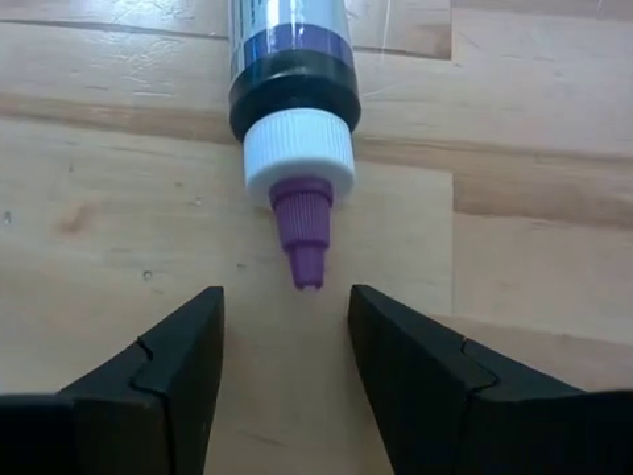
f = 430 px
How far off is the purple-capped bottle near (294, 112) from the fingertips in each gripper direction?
left 0.2cm, then up 4.8cm, then forward 0.7cm
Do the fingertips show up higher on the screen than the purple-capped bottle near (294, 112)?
no
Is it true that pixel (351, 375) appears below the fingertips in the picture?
yes
